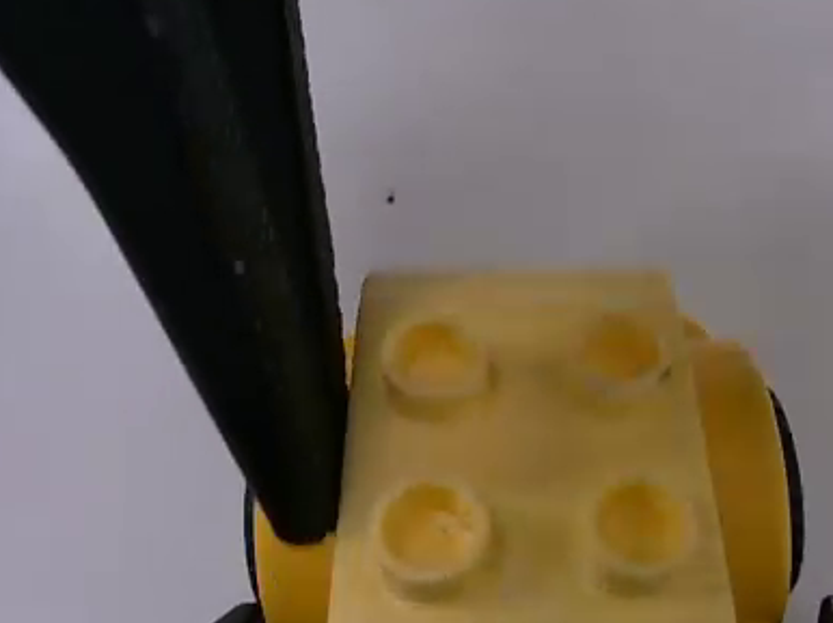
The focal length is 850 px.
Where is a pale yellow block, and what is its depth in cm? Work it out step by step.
Location: (536, 393)
Edge pixels: (344, 488), (713, 485)
Apparent size = √((713 - 344)² + (488 - 485)²) = 369 px
Actual size ≈ 3.3 cm
Distance from the camera = focal length · actual size / apparent size = 850 · 3.3 / 369 = 7.6 cm
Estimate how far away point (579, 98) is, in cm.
16.7
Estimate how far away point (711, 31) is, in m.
0.177
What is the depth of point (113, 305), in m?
0.143
